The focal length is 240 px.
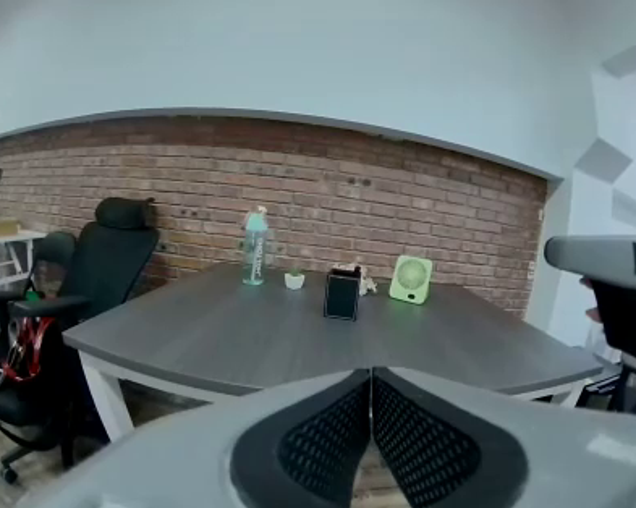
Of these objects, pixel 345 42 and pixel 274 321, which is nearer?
pixel 274 321

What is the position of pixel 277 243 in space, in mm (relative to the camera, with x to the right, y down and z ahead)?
(-191, -49, 1173)

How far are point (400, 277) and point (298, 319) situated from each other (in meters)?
0.432

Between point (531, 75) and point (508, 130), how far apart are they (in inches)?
16.70

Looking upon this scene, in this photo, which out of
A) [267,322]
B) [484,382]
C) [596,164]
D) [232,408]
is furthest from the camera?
[596,164]

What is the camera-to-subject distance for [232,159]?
1139 millimetres

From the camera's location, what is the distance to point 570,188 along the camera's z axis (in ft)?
2.753

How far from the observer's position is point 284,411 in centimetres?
7.7

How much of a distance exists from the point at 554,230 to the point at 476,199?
0.528 m

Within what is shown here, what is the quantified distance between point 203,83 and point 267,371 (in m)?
1.199

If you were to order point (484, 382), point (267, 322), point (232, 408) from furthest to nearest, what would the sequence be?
point (267, 322) → point (484, 382) → point (232, 408)

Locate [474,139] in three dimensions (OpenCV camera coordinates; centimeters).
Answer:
(69.8, -53.8, 90.2)

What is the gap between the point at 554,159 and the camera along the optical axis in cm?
86.4

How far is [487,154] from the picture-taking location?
925 millimetres

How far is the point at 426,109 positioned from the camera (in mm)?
905

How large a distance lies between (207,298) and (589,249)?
2.606 ft

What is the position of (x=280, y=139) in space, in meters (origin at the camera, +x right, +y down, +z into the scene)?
(-0.190, -0.532, 1.109)

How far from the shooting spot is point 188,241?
3.954ft

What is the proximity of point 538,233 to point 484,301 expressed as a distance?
695 mm

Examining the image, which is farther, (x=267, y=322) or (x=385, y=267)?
(x=385, y=267)

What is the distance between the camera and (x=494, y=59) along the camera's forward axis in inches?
32.32

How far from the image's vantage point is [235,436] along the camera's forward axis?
63mm

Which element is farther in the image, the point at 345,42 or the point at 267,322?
the point at 345,42
